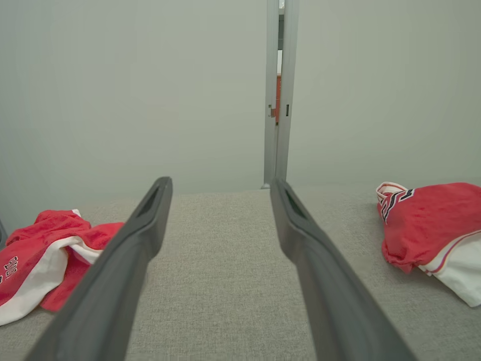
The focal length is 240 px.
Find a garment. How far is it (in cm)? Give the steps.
Pixel: (457, 223)
Edges: (453, 290), (454, 183)
Size in pixels = sqrt((454 - 453)^2 + (290 - 183)^2) = 107 px
Real size: about 12.0 cm
Distance from the camera = focal length * real size / size in pixels = 240 * 12.0 / 107 = 26.9 cm
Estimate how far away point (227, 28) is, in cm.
65.0
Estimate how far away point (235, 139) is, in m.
0.767
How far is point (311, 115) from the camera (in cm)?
74.1
